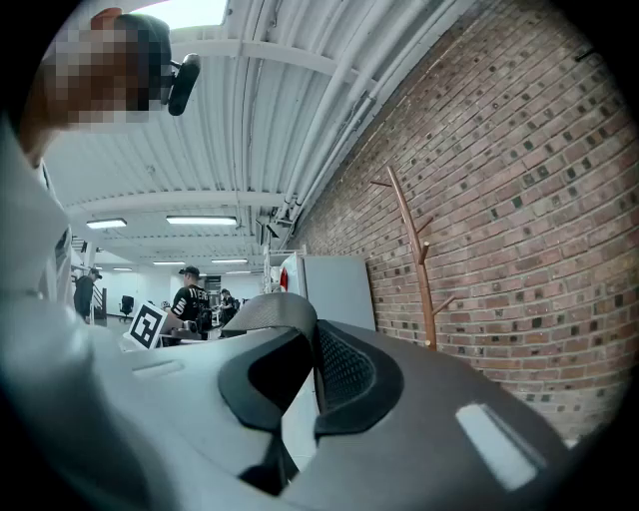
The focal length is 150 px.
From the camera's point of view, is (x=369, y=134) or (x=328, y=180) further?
(x=328, y=180)

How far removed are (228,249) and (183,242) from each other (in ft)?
4.388

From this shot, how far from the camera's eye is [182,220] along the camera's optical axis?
1.928 meters

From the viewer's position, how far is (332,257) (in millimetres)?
992

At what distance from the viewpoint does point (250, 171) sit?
1.889 meters

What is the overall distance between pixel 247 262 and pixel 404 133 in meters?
4.461

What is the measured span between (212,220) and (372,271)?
98.64 inches

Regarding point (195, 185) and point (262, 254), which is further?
point (262, 254)

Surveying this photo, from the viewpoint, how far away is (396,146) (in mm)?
832

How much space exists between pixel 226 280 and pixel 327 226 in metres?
3.807

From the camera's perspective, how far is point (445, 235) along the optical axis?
2.016ft

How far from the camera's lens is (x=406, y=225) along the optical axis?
0.491 m

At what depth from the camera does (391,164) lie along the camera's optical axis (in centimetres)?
89.5

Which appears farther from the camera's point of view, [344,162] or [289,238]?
[289,238]

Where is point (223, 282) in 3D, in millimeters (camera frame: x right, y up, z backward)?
(-2861, -944, -3952)

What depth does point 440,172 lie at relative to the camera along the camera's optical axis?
1.971ft

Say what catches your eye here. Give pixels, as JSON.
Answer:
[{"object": "strap", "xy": [275, 312]}]

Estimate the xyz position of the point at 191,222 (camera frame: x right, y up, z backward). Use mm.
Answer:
(-2136, 481, -2026)
